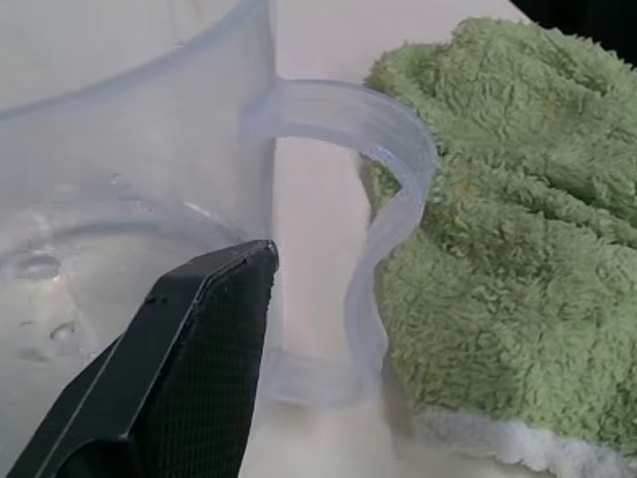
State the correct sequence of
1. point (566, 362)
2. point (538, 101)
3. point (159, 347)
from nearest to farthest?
point (159, 347) → point (566, 362) → point (538, 101)

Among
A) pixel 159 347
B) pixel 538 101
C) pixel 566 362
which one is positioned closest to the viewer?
pixel 159 347

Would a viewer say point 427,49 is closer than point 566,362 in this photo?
No

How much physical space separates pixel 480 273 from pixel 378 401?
4.2cm

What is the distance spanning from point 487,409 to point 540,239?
46 millimetres

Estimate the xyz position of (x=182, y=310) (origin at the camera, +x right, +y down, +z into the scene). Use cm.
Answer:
(-1.5, 0.8, 7.3)

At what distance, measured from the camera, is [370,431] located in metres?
0.155

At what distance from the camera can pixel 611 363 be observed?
0.143m

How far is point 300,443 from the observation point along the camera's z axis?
0.152 m

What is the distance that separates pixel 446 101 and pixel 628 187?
0.232ft

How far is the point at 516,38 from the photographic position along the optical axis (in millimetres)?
211

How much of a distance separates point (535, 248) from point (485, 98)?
69mm

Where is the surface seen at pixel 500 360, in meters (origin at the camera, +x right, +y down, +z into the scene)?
(0.042, 0.028, 0.145)

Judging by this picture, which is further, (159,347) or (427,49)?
(427,49)

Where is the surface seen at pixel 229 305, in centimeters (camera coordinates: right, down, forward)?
(-1.1, 0.8, 8.1)

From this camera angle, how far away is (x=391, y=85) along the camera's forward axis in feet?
0.708

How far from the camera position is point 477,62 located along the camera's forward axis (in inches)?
8.19

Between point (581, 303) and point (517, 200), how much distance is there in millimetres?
37

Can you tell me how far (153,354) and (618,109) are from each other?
172 millimetres

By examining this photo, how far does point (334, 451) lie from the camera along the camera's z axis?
0.152 meters

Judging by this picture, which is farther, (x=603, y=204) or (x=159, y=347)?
(x=603, y=204)

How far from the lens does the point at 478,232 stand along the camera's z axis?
0.170 metres

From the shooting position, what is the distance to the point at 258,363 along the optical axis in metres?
0.095
